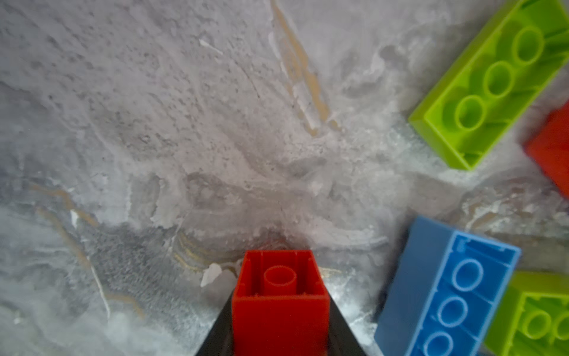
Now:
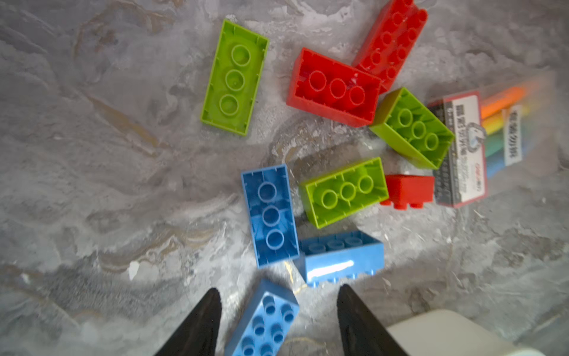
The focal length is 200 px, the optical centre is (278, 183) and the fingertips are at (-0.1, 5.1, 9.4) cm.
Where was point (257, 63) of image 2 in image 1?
[539, 69]
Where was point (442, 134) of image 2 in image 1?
out of view
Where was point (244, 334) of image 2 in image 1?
out of view
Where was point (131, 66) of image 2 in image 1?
out of view
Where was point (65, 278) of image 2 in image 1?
[122, 243]
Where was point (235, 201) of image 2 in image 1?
[381, 249]
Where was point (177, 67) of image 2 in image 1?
[409, 21]
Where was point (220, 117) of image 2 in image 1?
[439, 124]
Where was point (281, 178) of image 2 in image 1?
[499, 265]
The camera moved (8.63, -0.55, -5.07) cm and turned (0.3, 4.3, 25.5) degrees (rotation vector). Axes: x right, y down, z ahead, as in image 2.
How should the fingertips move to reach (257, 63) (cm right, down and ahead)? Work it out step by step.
Match in image 1: (539, 69)
Lens distortion: small
With the camera's turn undone = (539, 69) rotated by (-0.3, -4.3, -25.5) degrees = (436, -11)
Disparity in x = 436 - 257 = 179 px
Pixels from centre = 436 - 278 = 158 px
Depth = (focal length * move right - pixels from centre * move ahead) / disparity = (200 * 8.63 - 158 * (-5.07)) / 179 = (1726 - (-801.06)) / 179 = 2527.06 / 179 = 14.1 cm
Right of the camera ≈ -1.5 cm
Down from the camera ≈ -7.9 cm
From the fingertips = (right, down, depth) - fingertips = (-1.5, -7.9, 14.1) - (-0.1, 5.1, 9.4) = (-1.4, -13.0, 4.7) cm
Between the fingers? no
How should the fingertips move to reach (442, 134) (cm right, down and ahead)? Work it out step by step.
Match in image 1: out of view, so can't triangulate
Estimated depth ≈ 17.2 cm
Right of the camera ≈ 14.2 cm
Down from the camera ≈ -4.0 cm
From the fingertips = (right, down, depth) - fingertips = (14.2, -4.0, 17.2) - (-0.1, 5.1, 9.4) = (14.3, -9.1, 7.8) cm
Between the fingers? no
